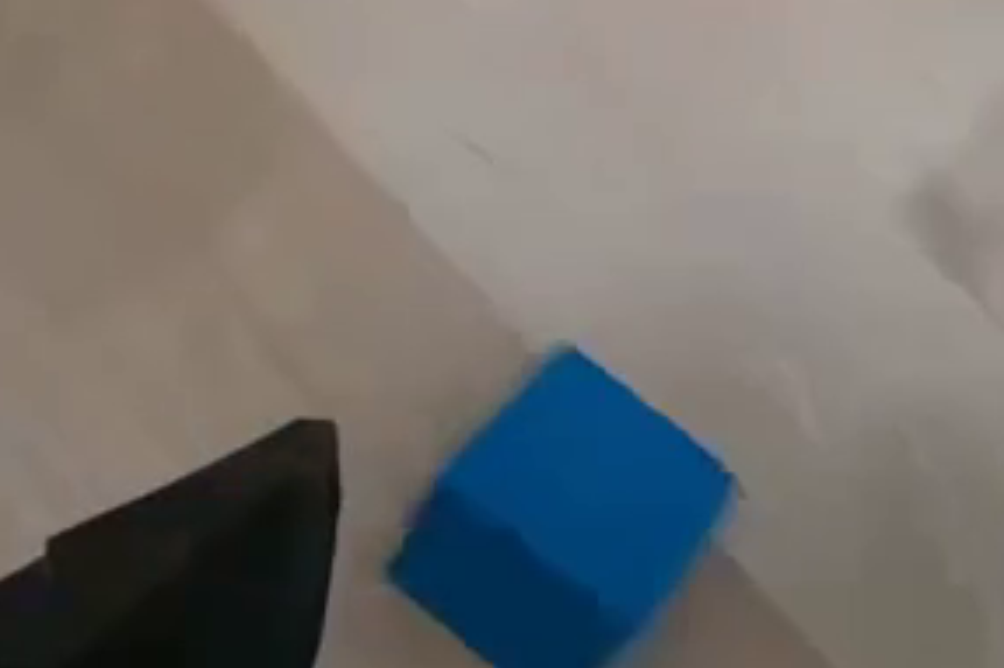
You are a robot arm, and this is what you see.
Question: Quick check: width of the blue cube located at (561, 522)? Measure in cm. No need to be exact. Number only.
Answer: 3

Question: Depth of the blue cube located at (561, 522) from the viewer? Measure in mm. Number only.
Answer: 143

